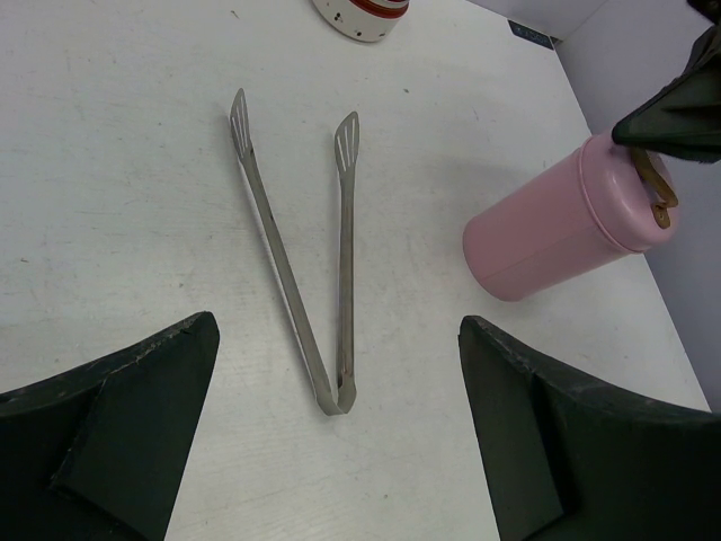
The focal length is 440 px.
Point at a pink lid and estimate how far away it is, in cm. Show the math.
Pixel: (620, 200)
Edge pixels: (581, 151), (659, 243)
Size in the image = √((659 - 581)² + (243 - 151)²) = 121 px
True size ≈ 9.6 cm
Depth = focal length · true size / size in the image = 440 · 9.6 / 121 = 34.9 cm
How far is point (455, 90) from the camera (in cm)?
57.4
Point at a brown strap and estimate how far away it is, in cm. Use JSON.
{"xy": [649, 175], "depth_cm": 35.4}
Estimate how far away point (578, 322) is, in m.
0.52
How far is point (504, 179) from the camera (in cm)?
55.4
